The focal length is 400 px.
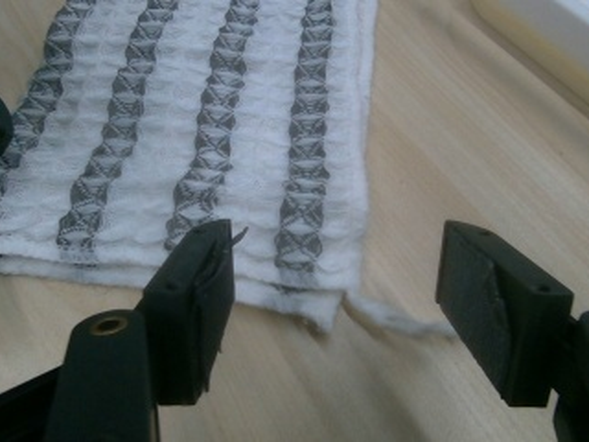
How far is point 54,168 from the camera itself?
139 mm

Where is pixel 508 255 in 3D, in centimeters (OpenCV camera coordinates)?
(4.2, 0.7, 7.7)

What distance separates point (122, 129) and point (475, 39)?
0.515 feet

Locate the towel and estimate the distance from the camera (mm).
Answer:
(186, 139), 148 mm

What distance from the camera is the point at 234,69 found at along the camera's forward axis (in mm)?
165

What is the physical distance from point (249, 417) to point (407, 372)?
0.047 meters

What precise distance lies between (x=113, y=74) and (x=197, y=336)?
0.132 metres

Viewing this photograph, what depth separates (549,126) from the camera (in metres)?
0.157

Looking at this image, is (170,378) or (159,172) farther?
(159,172)

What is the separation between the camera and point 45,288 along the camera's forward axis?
0.426 feet

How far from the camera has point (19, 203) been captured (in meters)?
0.132

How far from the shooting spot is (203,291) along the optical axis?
7.2 centimetres

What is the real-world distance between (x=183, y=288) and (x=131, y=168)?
3.44 inches

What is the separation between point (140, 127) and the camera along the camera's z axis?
5.89 inches

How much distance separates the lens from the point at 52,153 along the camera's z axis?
0.143 metres

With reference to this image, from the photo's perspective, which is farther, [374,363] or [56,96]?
[56,96]

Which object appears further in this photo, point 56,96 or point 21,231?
point 56,96

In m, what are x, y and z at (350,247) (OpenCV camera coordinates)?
(0.018, 0.009, 0.130)
